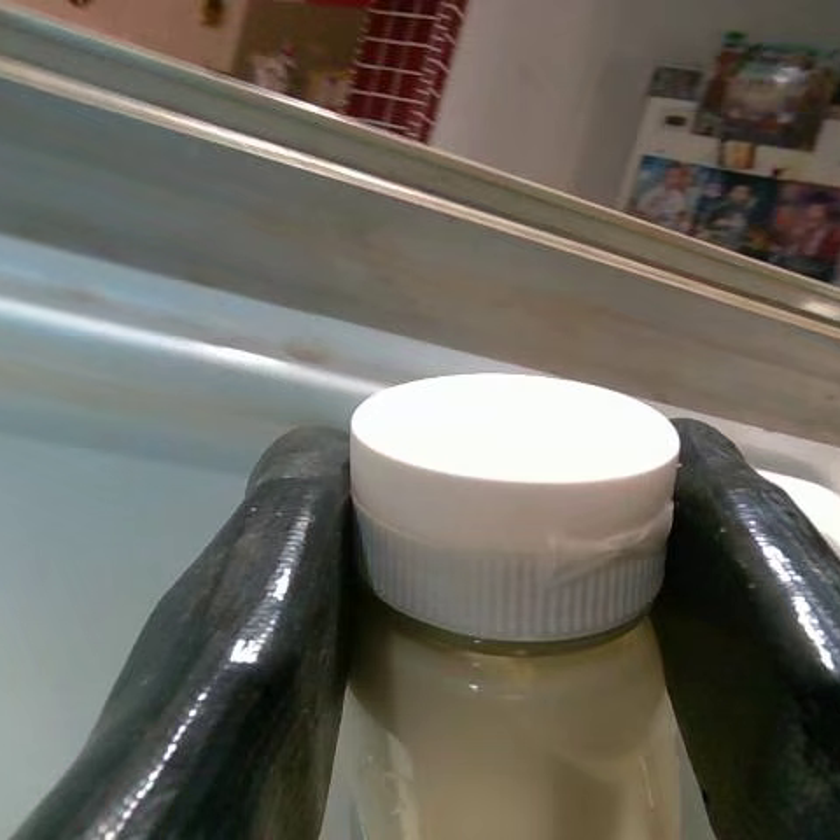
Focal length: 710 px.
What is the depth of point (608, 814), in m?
0.079
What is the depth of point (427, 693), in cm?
7.3
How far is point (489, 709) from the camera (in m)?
0.072
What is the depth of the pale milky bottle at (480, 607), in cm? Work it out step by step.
Actual span ≈ 3.0 cm
Opposite edges: (366, 607), (648, 607)
Apparent span = 648 - 366 = 282 px
Depth = focal length · actual span / apparent span = 710 · 3.0 / 282 = 7.6 cm
